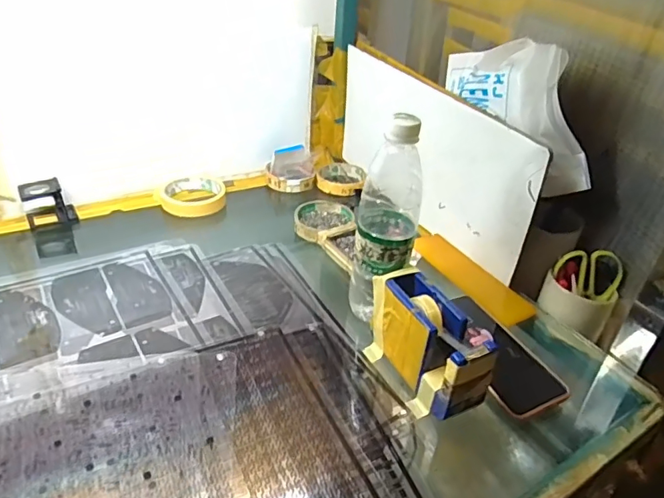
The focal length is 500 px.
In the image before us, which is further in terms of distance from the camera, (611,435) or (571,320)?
(571,320)

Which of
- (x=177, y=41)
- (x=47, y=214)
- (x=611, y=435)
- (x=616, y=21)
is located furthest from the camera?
(x=177, y=41)

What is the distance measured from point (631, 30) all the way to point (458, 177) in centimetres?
25.7

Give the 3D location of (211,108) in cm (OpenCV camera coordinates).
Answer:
(-21.1, -25.1, 90.5)

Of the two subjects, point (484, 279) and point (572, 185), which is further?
point (484, 279)

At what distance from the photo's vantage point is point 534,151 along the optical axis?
521mm

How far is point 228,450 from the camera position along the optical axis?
410 mm

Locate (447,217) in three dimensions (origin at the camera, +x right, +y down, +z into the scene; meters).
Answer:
(0.165, -0.045, 0.689)

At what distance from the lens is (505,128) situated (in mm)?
556

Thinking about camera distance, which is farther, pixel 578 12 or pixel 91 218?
pixel 91 218

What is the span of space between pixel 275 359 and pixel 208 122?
0.558 m

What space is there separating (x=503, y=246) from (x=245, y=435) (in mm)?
373

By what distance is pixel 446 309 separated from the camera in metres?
0.458

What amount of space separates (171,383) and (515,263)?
1.328 feet

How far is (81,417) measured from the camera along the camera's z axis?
0.433m

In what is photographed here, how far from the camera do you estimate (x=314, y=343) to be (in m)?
0.521

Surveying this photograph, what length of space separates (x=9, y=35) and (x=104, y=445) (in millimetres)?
686

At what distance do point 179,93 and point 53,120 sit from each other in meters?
0.203

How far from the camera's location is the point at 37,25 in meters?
0.808

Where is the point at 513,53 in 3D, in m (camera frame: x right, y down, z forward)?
(0.220, -0.238, 0.582)

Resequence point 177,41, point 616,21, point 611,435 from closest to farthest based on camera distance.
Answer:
point 611,435, point 616,21, point 177,41

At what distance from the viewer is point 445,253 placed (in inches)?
27.52

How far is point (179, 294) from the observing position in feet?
1.893
